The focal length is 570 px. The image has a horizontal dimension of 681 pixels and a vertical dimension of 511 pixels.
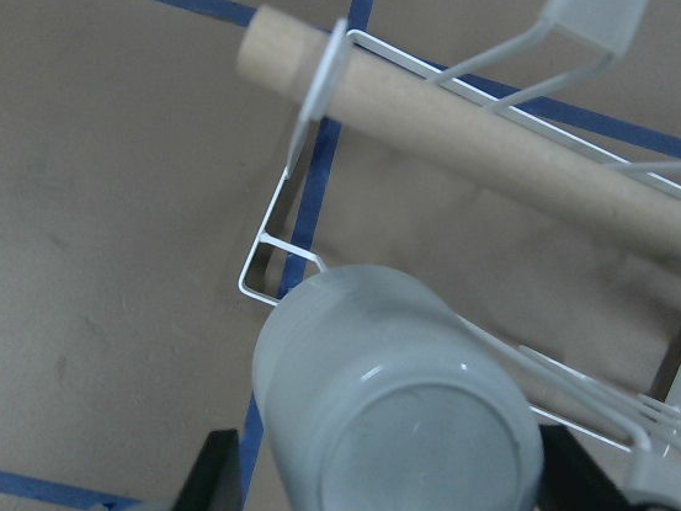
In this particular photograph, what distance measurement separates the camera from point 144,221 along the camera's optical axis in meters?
0.265

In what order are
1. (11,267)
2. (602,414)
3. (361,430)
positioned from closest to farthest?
(361,430)
(11,267)
(602,414)

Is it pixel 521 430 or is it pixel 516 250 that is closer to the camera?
pixel 521 430

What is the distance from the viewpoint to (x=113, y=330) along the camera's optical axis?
267 millimetres

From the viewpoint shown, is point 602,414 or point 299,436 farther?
point 602,414

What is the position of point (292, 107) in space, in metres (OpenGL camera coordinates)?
(-0.023, 0.070, -0.269)

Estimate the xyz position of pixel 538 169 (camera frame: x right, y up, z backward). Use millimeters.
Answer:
(36, 16, -104)

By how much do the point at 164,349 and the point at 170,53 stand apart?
0.137m

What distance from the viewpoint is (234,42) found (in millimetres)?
265

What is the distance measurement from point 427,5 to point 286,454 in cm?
22.6

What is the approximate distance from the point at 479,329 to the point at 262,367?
5.85 inches

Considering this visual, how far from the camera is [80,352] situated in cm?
26.6

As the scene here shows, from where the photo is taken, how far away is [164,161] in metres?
0.265

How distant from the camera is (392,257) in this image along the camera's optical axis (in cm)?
27.7

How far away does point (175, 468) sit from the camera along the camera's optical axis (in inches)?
10.74

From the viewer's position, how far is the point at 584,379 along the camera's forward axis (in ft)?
0.950

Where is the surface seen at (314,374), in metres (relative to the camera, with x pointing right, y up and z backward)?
(-0.006, -0.027, -0.129)

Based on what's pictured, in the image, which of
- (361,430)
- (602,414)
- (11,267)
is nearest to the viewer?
(361,430)

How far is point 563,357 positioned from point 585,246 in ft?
0.186

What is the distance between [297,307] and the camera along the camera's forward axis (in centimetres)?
16.9

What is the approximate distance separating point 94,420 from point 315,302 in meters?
0.163

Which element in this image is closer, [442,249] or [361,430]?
[361,430]

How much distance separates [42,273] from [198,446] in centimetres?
10.8
